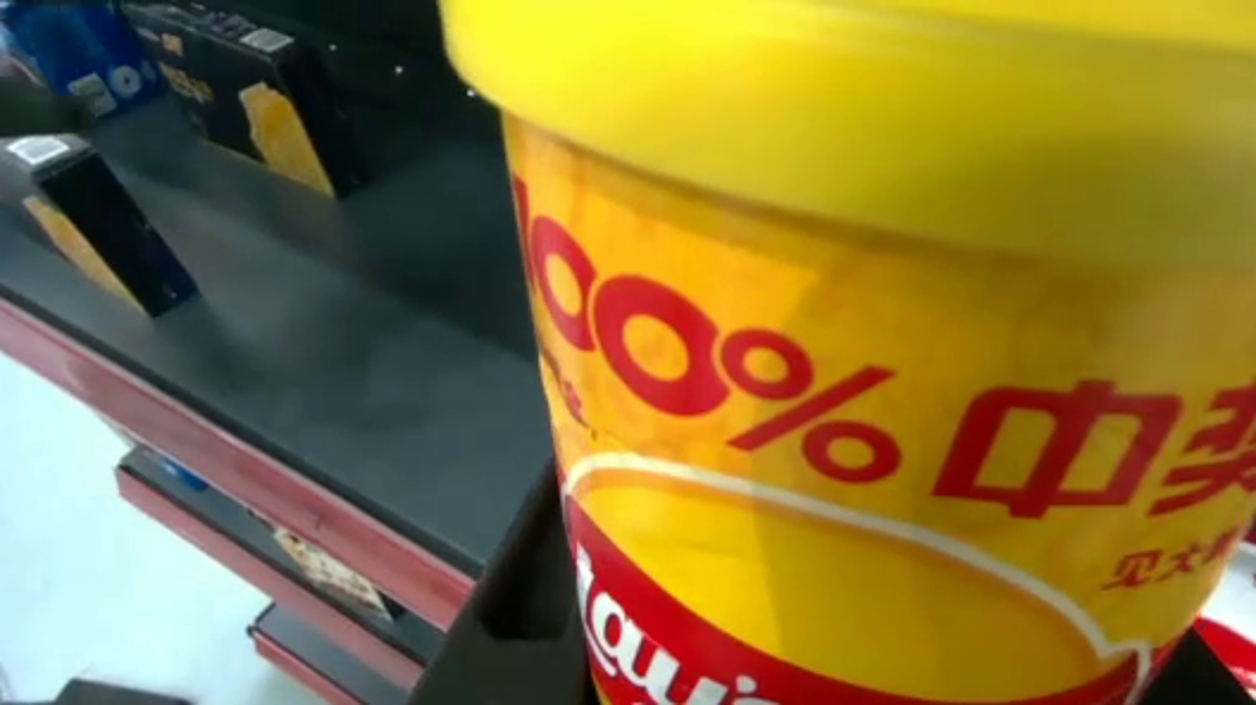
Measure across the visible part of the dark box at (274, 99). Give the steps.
Real size ≈ 17.1 cm
Edge pixels: (141, 37), (351, 135)
Size in the image = √((351 - 141)² + (135 - 37)²) = 232 px
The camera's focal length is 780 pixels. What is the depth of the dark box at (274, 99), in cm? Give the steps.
Depth = focal length × real size / size in the image = 780 × 17.1 / 232 = 57.5 cm
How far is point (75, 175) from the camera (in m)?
0.45
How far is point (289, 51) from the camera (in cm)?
51.2
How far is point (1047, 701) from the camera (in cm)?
6.4
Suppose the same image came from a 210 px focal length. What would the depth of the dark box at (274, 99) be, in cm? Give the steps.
Depth = focal length × real size / size in the image = 210 × 17.1 / 232 = 15.5 cm
